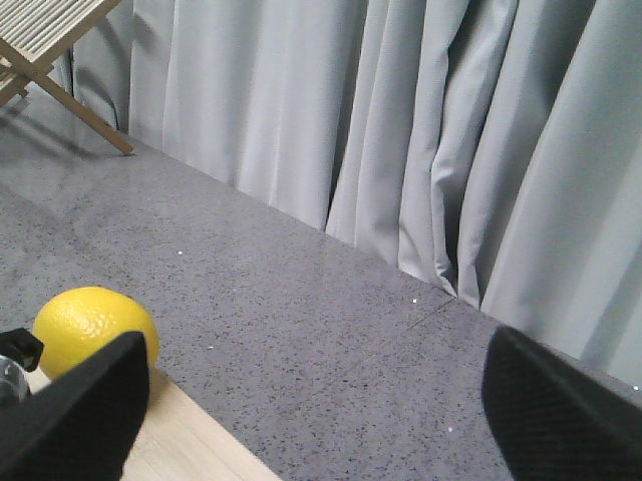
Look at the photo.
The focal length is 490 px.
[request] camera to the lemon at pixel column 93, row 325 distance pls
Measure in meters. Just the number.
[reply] 0.296
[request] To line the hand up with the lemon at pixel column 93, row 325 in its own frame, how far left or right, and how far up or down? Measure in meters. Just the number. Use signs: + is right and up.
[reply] -0.136, -0.086
